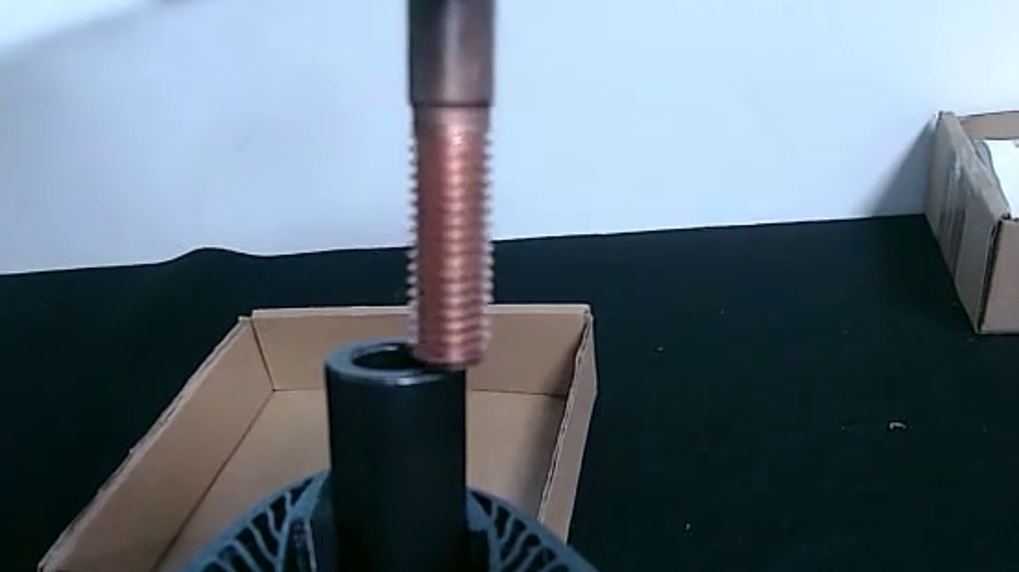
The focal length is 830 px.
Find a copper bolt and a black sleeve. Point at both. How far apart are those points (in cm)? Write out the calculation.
Copper bolt: at (449, 207), depth ≈ 9.5 cm
Black sleeve: at (392, 438), depth ≈ 11.1 cm
Offset across the image ≈ 2.9 cm
Depth offset = 11.1 − 9.5 = 1.6 cm
Distance = √(offset across the image² + depth offset²) = √(2.9² + 1.6²) = 3.3 cm
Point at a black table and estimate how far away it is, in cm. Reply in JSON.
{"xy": [798, 484], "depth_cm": 29.2}
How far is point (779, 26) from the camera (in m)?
0.393
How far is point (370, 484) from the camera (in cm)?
11.4
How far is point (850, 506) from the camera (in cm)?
27.9
